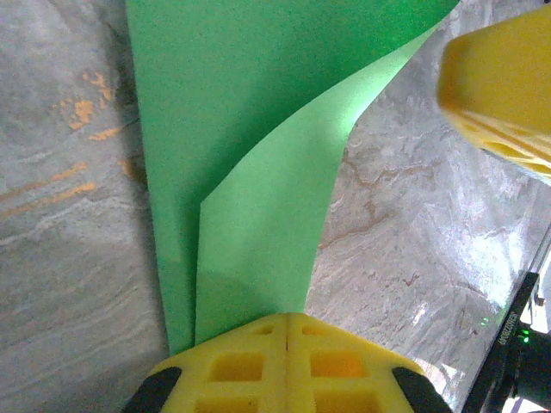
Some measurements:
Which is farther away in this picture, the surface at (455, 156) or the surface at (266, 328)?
surface at (455, 156)
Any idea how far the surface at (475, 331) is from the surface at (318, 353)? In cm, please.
23.0
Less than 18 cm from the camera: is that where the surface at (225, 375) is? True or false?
true
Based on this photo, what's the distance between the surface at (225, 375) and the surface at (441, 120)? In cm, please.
14.3
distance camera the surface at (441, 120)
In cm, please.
15.6
